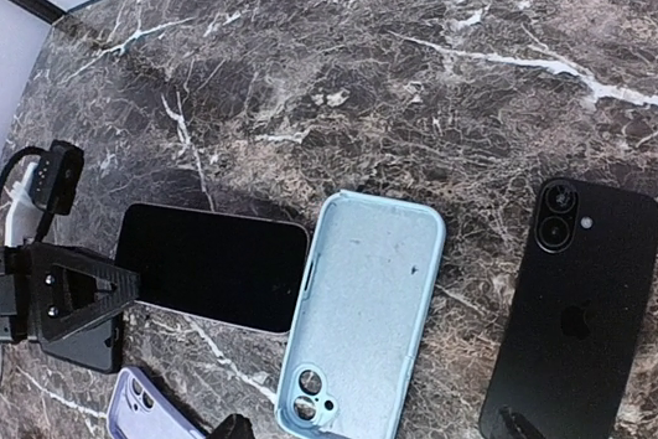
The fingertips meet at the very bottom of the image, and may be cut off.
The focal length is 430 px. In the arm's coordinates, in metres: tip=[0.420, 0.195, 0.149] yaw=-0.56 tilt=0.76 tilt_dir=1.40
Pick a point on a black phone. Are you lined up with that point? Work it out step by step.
Black phone: pixel (580, 298)
Spot straight below the gripper: (460, 374)
Offset right in the image ≈ 0.065 m
Offset up in the image ≈ 0.037 m
Image right, in the arm's axes = (cos(yaw), sin(yaw)) = (cos(-0.56), sin(-0.56)) = (0.847, -0.531)
Image up, in the arm's axes = (-sin(yaw), cos(yaw)) = (0.531, 0.847)
Move = offset right × image right + offset up × image up = 0.065 × (0.847, -0.531) + 0.037 × (0.531, 0.847) = (0.075, -0.003) m
Target = tip + move = (0.420, 0.195) + (0.075, -0.003) = (0.495, 0.192) m
Distance to move = √(0.075² + (-0.003)²) = 0.075 m
Lined up (within 0.02 m)? 0.075 ≥ 0.02, so no
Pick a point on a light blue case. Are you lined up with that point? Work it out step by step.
Light blue case: pixel (374, 258)
Spot straight below the gripper: (460, 374)
Offset right in the image ≈ -0.048 m
Offset up in the image ≈ 0.067 m
Image right, in the arm's axes = (cos(yaw), sin(yaw)) = (cos(-0.56), sin(-0.56)) = (0.847, -0.531)
Image up, in the arm's axes = (-sin(yaw), cos(yaw)) = (0.531, 0.847)
Move = offset right × image right + offset up × image up = -0.048 × (0.847, -0.531) + 0.067 × (0.531, 0.847) = (-0.005, 0.082) m
Target = tip + move = (0.420, 0.195) + (-0.005, 0.082) = (0.415, 0.277) m
Distance to move = √((-0.005)² + 0.082²) = 0.082 m
Lined up (within 0.02 m)? 0.082 ≥ 0.02, so no
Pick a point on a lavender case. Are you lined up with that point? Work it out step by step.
Lavender case: pixel (151, 432)
Spot straight below the gripper: (460, 374)
Offset right in the image ≈ -0.240 m
Offset up in the image ≈ -0.067 m
Image right, in the arm's axes = (cos(yaw), sin(yaw)) = (cos(-0.56), sin(-0.56)) = (0.847, -0.531)
Image up, in the arm's axes = (-sin(yaw), cos(yaw)) = (0.531, 0.847)
Move = offset right × image right + offset up × image up = -0.240 × (0.847, -0.531) + (-0.067) × (0.531, 0.847) = (-0.239, 0.071) m
Target = tip + move = (0.420, 0.195) + (-0.239, 0.071) = (0.181, 0.266) m
Distance to move = √((-0.239)² + 0.071²) = 0.249 m
Lined up (within 0.02 m)? 0.249 ≥ 0.02, so no
